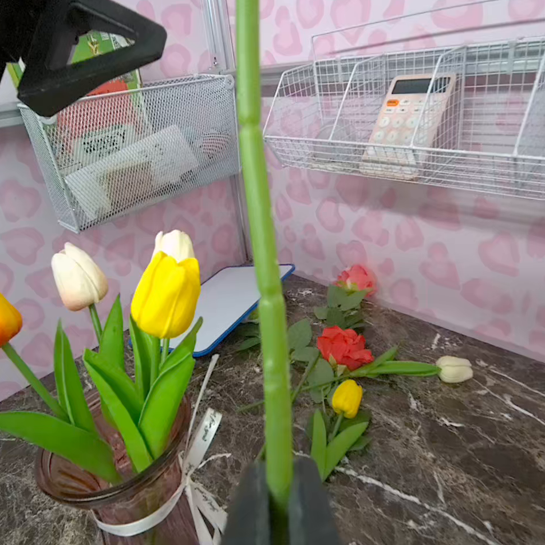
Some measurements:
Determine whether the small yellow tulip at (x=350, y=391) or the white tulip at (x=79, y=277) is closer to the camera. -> the white tulip
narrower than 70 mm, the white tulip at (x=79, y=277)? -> yep
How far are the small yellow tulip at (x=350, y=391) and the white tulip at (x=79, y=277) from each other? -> around 35.9 cm
